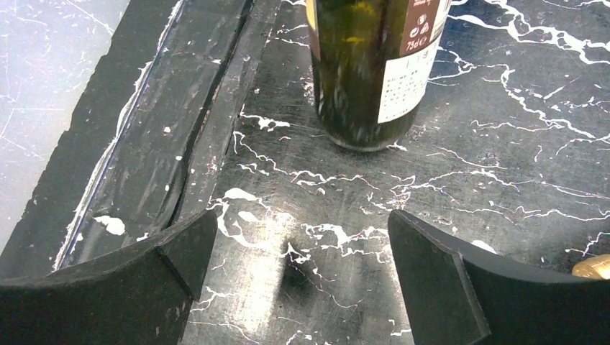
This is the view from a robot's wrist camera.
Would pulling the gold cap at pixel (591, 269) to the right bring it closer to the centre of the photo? no
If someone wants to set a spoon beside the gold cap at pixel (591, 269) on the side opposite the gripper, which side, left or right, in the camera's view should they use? right
